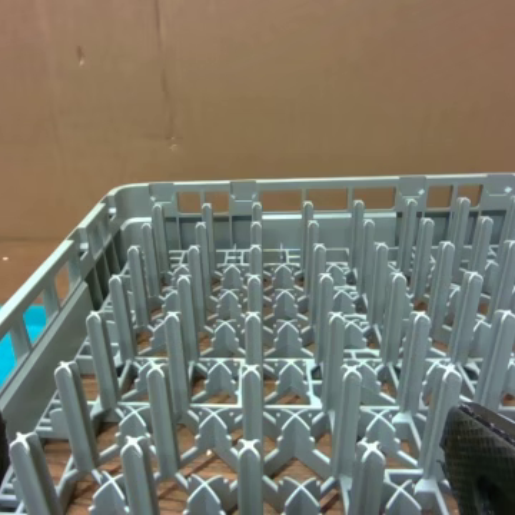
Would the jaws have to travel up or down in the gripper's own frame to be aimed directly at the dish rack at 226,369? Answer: down
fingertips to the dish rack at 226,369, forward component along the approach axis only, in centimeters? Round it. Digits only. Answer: 21
